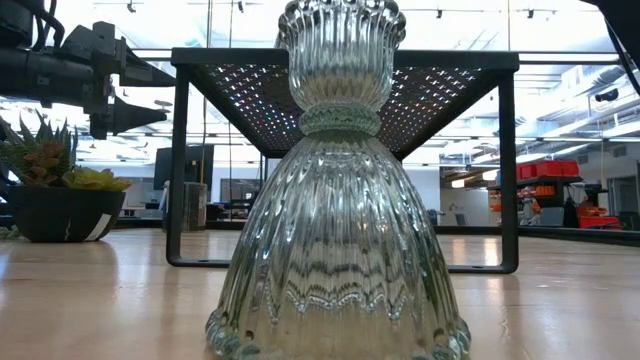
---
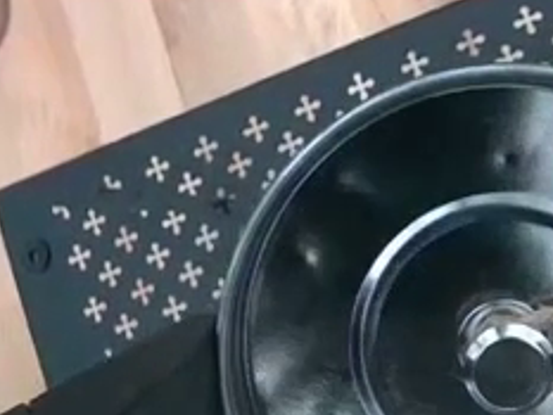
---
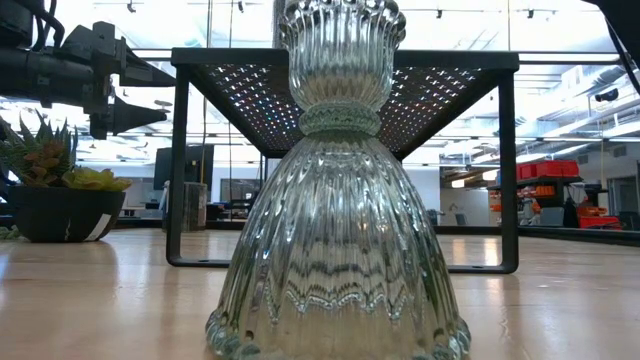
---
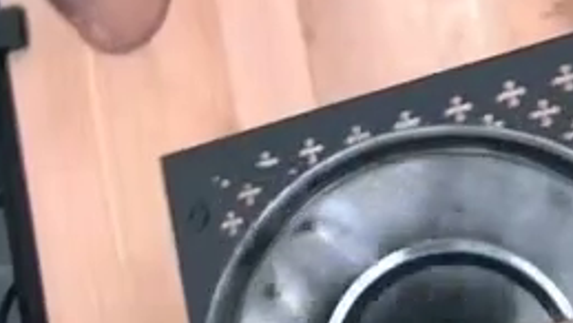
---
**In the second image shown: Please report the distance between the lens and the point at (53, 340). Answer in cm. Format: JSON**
{"result_cm": 24.5}

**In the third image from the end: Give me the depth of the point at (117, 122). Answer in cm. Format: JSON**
{"result_cm": 40.1}

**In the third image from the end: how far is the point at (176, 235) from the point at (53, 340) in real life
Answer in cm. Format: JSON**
{"result_cm": 5.0}

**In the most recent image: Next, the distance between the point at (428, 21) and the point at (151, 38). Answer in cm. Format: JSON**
{"result_cm": 16.5}

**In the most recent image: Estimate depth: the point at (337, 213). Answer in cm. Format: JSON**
{"result_cm": 11.3}

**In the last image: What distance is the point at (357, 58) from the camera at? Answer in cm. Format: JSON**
{"result_cm": 37.9}

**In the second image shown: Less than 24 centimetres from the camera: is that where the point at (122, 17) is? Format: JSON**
{"result": false}

